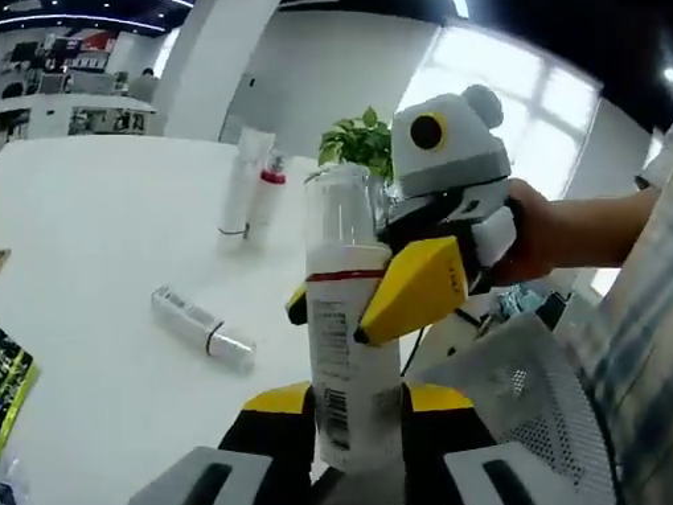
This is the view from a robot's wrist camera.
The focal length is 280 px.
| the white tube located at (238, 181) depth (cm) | 36 |
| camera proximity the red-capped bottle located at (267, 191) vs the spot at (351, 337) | spot at (351, 337) |
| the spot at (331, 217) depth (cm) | 10 |
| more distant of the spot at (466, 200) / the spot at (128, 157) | spot at (128, 157) |
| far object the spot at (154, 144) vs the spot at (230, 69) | spot at (230, 69) |
